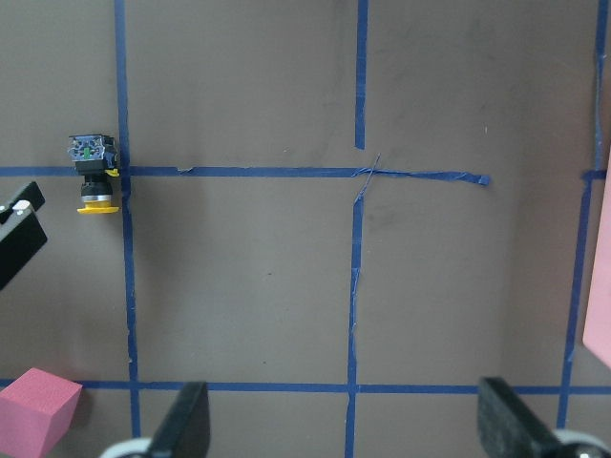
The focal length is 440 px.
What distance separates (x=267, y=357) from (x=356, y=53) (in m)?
0.331

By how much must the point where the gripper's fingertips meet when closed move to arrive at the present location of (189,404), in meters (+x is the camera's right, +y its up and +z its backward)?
(-0.046, 0.007, 0.032)

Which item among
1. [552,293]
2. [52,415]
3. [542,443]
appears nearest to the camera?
[542,443]

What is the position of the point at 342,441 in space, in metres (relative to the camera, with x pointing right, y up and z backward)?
(0.040, -0.238, -0.500)

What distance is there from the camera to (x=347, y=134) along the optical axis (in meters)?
0.451

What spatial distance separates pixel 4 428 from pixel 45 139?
0.294 meters

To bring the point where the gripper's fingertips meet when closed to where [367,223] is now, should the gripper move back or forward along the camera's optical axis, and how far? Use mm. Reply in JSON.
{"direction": "forward", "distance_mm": 304}

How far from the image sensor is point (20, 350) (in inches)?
19.37

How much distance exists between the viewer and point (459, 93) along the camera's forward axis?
0.444m

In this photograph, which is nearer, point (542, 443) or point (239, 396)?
point (542, 443)

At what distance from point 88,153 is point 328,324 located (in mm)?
300

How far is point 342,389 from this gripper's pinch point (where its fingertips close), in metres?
0.352

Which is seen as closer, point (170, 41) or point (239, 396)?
point (170, 41)

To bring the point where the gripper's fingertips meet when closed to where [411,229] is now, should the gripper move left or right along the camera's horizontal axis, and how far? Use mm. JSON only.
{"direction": "right", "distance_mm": 98}

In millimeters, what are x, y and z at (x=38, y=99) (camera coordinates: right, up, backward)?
(-274, 134, -452)

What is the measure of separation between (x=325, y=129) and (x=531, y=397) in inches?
14.58

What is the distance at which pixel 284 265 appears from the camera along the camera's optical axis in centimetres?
47.2

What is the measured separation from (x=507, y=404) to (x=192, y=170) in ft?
1.293

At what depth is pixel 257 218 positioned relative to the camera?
46.5 centimetres

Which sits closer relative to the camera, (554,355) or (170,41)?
(170,41)

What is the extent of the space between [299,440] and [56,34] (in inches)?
19.69

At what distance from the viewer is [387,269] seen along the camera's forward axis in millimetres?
471

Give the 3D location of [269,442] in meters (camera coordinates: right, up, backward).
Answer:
(-0.042, -0.240, -0.502)

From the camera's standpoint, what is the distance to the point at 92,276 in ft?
1.569

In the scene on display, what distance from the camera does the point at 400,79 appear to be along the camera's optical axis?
1.452 ft

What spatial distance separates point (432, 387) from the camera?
49.0cm

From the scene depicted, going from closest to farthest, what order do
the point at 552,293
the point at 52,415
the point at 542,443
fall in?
the point at 542,443, the point at 52,415, the point at 552,293
